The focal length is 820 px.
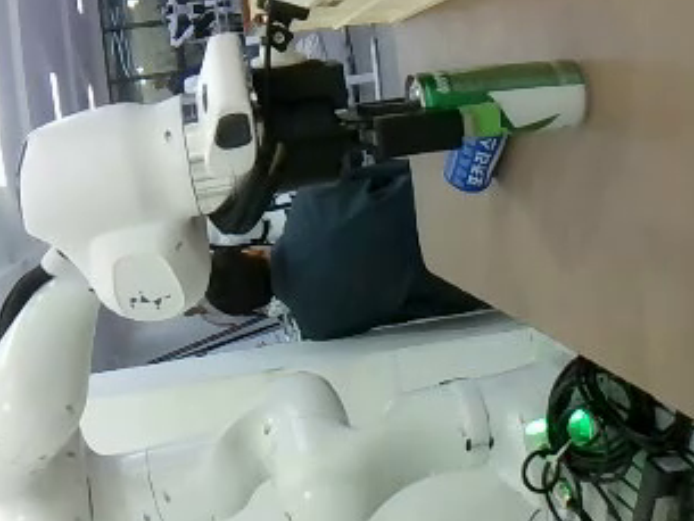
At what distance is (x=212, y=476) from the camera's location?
946 millimetres

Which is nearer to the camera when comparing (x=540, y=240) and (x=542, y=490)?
(x=540, y=240)

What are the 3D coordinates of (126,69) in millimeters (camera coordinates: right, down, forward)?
(-1865, -1649, 6669)

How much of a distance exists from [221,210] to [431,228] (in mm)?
543

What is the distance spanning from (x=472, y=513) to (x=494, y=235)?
1.345 meters

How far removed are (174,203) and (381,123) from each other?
0.496ft

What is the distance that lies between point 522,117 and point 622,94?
0.256ft

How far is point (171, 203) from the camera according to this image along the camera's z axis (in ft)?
1.783

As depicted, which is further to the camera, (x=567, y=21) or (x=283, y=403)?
(x=283, y=403)

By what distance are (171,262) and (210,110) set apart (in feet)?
0.369

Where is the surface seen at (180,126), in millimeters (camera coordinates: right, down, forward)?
(-111, -91, 538)

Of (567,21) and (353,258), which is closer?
(567,21)

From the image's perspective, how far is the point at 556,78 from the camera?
59.4 cm

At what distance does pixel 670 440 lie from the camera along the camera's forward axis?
781 mm

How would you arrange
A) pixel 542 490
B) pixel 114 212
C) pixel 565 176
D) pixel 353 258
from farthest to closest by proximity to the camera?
pixel 353 258
pixel 542 490
pixel 565 176
pixel 114 212

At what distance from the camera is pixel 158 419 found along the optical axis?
1905 millimetres

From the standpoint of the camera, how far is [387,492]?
0.946m

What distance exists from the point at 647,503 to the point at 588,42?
0.465 meters

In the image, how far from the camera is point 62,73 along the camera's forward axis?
622.9cm

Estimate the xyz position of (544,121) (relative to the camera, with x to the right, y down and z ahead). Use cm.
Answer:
(15.0, -10.8, 60.7)

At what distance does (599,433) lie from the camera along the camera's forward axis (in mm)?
890

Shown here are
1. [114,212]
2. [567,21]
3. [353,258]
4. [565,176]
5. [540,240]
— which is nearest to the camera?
[114,212]

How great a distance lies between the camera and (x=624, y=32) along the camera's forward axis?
0.532 m
